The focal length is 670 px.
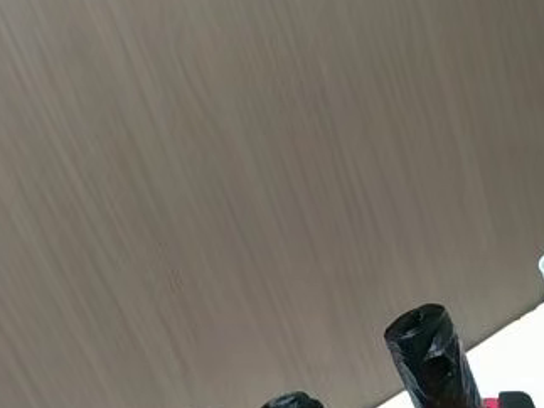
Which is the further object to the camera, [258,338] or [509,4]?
[509,4]

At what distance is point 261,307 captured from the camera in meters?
0.571

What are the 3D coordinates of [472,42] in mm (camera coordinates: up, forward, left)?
(153, 618, -191)

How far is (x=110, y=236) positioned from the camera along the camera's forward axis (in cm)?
51.9

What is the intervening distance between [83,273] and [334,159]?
22.6 cm

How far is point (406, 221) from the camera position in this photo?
0.615 metres

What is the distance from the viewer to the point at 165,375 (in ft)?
1.790

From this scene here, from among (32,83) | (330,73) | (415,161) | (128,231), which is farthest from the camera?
(415,161)

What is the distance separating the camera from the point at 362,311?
608 mm

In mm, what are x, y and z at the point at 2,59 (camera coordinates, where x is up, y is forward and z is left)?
(100, 479, 186)

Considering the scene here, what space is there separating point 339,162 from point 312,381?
0.651 ft

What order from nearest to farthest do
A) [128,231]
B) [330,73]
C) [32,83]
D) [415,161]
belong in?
[32,83] < [128,231] < [330,73] < [415,161]

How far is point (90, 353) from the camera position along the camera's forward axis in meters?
0.522

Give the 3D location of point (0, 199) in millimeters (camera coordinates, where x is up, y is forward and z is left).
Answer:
(3, 488, 191)

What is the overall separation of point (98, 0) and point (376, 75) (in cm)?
23.8

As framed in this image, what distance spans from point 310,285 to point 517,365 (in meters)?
0.213

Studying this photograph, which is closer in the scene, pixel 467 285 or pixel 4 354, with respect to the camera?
pixel 4 354

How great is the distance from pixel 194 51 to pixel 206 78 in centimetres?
2.2

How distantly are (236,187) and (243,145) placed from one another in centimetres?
3.5

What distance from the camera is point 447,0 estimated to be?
1.976ft

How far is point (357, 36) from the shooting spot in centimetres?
57.4

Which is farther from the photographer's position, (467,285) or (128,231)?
(467,285)

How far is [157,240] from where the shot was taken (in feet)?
1.745
